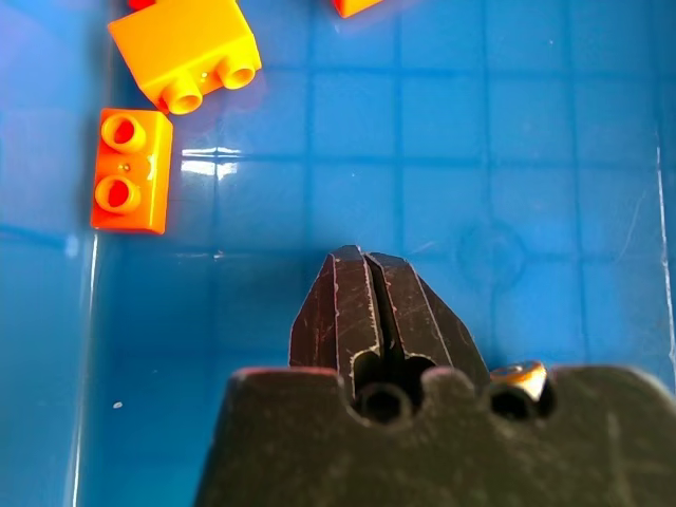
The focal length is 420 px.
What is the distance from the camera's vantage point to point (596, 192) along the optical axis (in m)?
0.129

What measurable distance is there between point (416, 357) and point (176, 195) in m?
0.091

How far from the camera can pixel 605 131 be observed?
5.18 inches

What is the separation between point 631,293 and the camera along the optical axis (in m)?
0.126

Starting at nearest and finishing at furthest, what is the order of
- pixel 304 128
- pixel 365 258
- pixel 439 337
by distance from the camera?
pixel 439 337 < pixel 365 258 < pixel 304 128

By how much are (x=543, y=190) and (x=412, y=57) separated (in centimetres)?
5.9

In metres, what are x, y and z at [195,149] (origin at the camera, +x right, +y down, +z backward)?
(-0.041, -0.031, -0.125)

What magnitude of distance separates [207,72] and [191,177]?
0.030m

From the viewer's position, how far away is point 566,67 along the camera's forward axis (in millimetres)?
133

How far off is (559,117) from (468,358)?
103 millimetres

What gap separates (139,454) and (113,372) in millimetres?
24

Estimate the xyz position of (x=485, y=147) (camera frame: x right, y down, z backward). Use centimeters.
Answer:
(4.8, -3.3, -12.9)

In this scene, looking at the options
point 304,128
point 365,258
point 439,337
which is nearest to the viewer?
point 439,337

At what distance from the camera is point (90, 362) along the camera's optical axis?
0.119 metres

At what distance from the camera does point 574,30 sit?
13.5cm

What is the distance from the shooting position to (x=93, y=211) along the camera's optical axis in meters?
0.112

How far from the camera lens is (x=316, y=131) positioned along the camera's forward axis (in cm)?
12.8

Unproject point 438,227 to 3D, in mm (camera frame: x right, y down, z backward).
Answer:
(32, -8, -126)

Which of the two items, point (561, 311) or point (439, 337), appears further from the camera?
point (561, 311)

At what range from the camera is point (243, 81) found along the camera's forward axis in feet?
0.404

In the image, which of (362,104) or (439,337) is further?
(362,104)

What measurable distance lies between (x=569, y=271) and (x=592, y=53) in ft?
0.238
